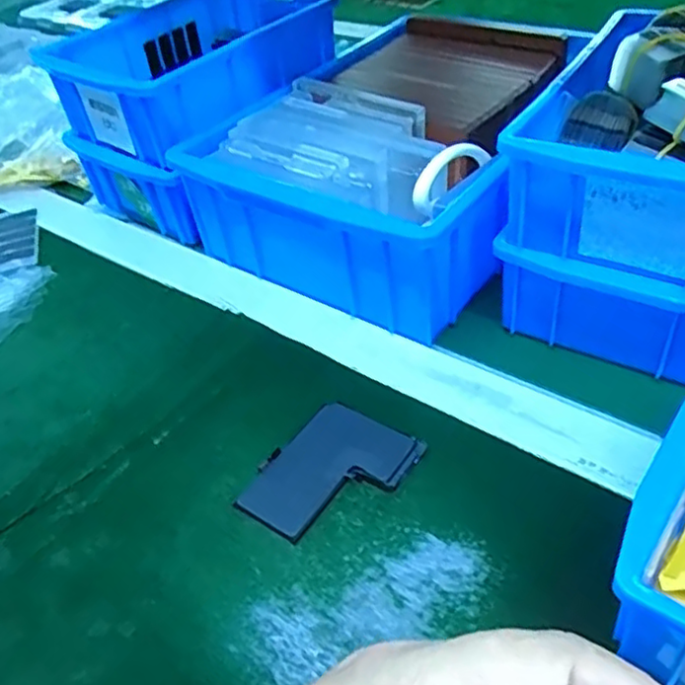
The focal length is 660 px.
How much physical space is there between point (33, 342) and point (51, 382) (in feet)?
0.16

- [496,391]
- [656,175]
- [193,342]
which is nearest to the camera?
[656,175]

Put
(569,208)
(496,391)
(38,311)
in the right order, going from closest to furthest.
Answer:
1. (569,208)
2. (496,391)
3. (38,311)

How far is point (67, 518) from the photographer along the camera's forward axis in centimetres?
31.9

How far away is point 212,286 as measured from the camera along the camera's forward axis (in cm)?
45.2

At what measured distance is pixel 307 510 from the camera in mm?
304

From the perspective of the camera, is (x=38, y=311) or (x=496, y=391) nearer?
(x=496, y=391)

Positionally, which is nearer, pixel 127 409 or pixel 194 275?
pixel 127 409

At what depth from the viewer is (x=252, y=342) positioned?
15.80 inches

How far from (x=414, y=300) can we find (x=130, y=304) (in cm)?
19.9

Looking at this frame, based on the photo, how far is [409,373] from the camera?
1.208ft

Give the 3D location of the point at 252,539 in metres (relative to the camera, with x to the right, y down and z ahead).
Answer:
(-0.041, 0.089, 0.299)

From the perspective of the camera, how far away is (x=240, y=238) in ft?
1.46

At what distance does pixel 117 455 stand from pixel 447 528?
173 mm

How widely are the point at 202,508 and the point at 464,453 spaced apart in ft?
0.42

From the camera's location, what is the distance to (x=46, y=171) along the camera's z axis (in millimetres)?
586

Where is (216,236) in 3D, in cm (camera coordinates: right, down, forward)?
(-8.8, -7.4, 46.1)

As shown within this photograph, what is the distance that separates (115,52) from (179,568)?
0.42 metres

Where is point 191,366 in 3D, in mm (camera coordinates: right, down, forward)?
(-88, 14, 387)

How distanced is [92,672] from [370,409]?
0.17m

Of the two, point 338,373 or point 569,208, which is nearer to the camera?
point 569,208

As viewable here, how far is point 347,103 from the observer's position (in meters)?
0.46

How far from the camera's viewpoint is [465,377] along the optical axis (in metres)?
0.36
